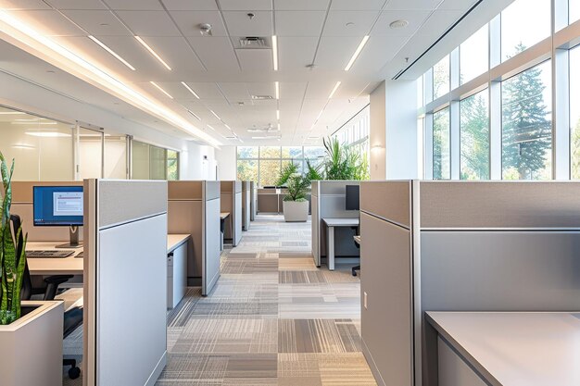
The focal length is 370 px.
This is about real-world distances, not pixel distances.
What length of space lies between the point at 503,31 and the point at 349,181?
2420mm

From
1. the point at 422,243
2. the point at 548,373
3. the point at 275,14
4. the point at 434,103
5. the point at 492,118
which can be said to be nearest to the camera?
the point at 548,373

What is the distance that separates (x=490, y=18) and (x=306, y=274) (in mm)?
3454

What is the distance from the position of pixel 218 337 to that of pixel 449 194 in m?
1.88

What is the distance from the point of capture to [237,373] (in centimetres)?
206

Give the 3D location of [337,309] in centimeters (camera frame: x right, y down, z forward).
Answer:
(40, 99, 310)

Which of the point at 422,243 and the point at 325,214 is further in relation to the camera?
the point at 325,214

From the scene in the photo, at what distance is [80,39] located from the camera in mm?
4215

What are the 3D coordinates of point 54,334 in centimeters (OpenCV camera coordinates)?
(-90, 54, 140)

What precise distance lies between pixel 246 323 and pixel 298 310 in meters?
0.49

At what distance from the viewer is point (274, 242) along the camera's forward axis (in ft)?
21.3

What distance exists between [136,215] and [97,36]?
334cm

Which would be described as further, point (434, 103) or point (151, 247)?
point (434, 103)

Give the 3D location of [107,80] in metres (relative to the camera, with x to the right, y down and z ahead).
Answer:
(-2.95, -1.82, 5.95)

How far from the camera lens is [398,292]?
59.1 inches

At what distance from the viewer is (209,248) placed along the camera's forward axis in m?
3.50

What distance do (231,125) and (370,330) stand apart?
8896 millimetres

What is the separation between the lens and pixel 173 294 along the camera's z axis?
307 centimetres

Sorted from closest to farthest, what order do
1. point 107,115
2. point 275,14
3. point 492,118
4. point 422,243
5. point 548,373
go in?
point 548,373 → point 422,243 → point 275,14 → point 492,118 → point 107,115

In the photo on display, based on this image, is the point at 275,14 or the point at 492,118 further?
the point at 492,118

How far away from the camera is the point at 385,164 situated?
6.34 meters

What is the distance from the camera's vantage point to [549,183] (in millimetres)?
1336

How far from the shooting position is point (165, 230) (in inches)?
86.1
